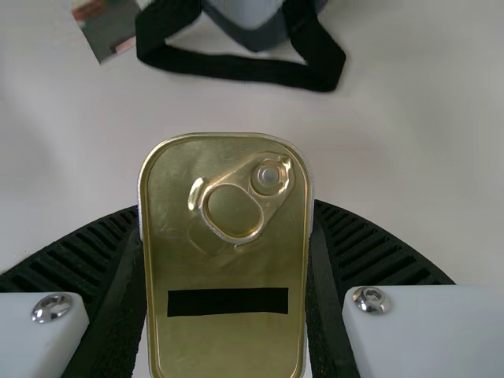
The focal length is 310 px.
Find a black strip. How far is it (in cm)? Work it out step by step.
Position in the image: (229, 302)
Opposite edges: (167, 303), (287, 300)
Size in pixels = sqrt((287 - 167)**2 + (303 - 300)**2) = 120 px
Physical size ~ 3.8 cm
Depth = focal length * physical size / size in pixels = 310 * 3.8 / 120 = 9.8 cm
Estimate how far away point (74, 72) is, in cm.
28.3
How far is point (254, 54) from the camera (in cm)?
26.7
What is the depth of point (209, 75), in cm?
27.2
